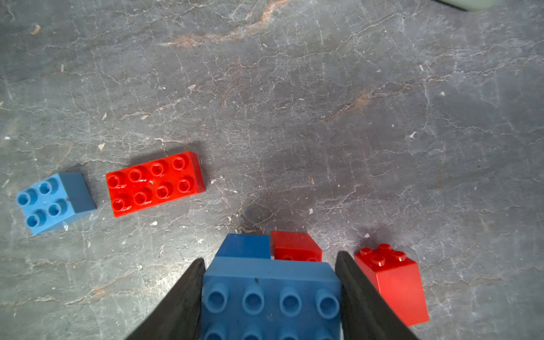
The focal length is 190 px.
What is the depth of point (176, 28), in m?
0.170
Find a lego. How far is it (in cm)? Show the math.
Position in the image: (154, 183)
Edges: (149, 162), (161, 204)
Size in pixels = √((161 - 149)² + (204 - 162)²) = 44 px
True size ≈ 3.1 cm
Distance = focal length · true size / size in pixels = 190 · 3.1 / 44 = 13.4 cm
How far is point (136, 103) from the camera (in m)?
0.165
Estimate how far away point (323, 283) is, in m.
0.084
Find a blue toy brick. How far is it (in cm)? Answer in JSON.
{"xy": [270, 294], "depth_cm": 8.3}
